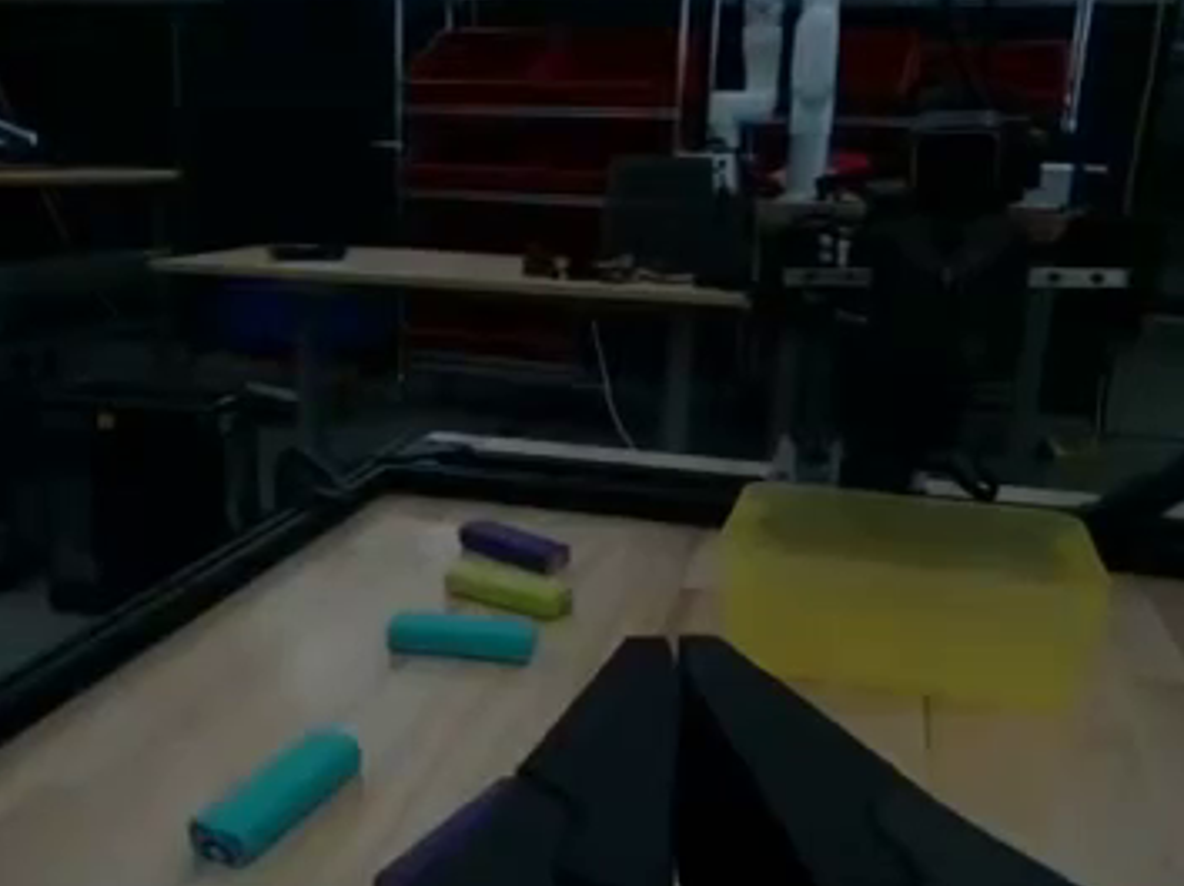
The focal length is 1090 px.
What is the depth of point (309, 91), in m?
4.163
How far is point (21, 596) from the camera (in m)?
2.653
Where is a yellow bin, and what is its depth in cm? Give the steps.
Location: (908, 580)
Endpoints: (717, 577), (1109, 619)
Size in the image = sqrt((1109 - 717)^2 + (619 - 577)^2) = 394 px
True size: about 18.5 cm
Distance = focal length * true size / size in the image = 1090 * 18.5 / 394 = 51.2 cm
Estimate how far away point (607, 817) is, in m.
0.069
